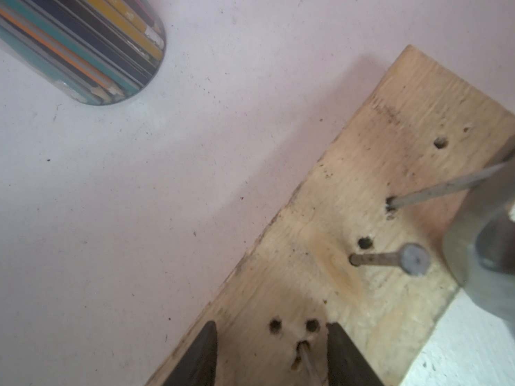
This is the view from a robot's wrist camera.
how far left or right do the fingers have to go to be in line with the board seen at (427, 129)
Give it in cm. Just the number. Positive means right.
7.7
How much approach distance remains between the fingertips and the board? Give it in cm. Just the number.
5.4
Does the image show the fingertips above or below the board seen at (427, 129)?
below
